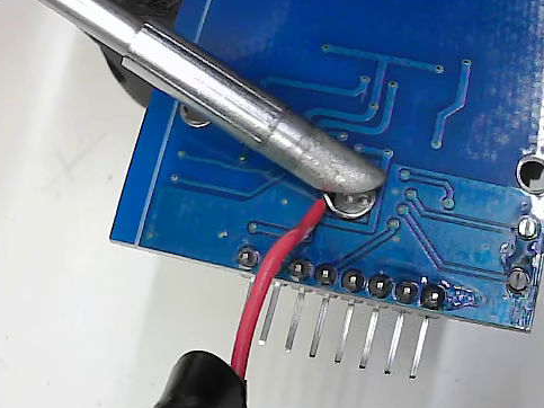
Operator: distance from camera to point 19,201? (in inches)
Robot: roughly 9.8 inches
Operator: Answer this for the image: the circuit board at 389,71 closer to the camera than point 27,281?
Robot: yes
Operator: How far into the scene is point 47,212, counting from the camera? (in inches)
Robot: roughly 9.7 inches
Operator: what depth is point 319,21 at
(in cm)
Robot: roughly 15.9 centimetres
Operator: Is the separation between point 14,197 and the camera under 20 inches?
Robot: yes
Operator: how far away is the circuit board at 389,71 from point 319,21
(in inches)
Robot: roughly 0.7 inches
